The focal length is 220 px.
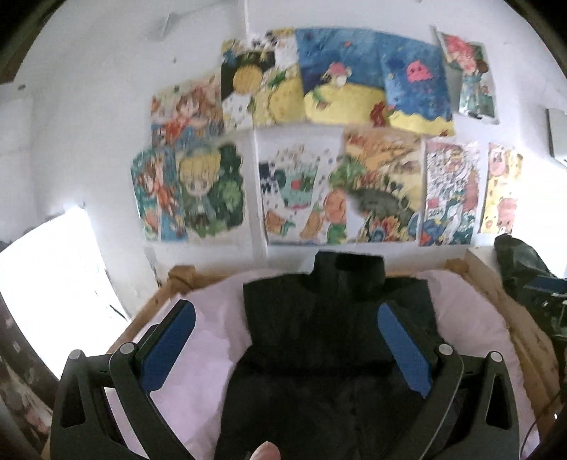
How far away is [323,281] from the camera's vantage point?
22.63 inches

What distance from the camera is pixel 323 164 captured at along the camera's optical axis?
621mm

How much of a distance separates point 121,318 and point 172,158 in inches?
44.29

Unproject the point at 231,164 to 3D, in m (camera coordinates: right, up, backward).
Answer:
(-0.169, 0.231, -0.649)

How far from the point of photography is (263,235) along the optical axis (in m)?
0.726

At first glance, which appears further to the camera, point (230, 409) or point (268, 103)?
point (268, 103)

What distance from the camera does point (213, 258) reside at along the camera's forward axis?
0.788 meters

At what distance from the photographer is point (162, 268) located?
0.851m

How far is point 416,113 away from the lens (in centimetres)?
50.1

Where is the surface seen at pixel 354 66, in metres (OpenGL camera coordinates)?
(0.207, 0.509, -0.472)

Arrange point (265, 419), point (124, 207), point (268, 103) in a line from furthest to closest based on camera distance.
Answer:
point (124, 207) > point (268, 103) > point (265, 419)

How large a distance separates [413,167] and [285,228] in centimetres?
46.7

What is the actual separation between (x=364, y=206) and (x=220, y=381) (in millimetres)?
623

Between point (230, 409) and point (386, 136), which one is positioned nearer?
point (230, 409)

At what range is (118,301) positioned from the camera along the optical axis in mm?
1035

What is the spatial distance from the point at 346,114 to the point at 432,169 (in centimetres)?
33.6

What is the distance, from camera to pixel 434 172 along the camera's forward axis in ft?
1.876

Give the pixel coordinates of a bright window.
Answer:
(52, 283)
